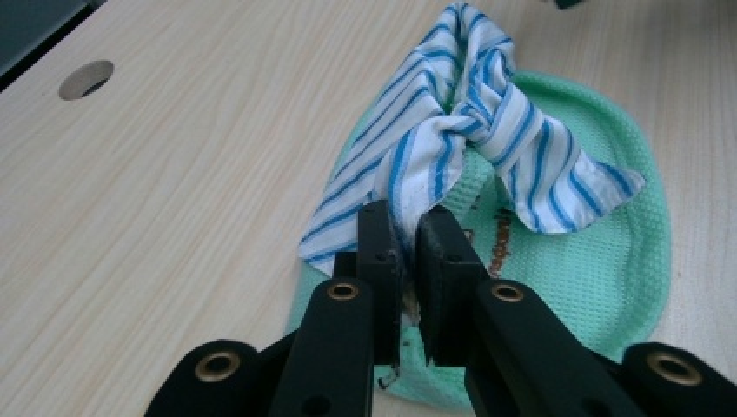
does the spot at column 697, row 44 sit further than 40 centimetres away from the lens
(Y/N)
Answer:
N
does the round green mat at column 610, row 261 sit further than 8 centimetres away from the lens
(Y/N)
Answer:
Y
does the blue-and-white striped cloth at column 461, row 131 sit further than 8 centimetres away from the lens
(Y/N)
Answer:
Y
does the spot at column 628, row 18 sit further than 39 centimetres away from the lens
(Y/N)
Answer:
N
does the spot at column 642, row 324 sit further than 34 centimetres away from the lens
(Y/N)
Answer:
N
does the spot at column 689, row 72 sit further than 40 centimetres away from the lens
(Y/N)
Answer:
N
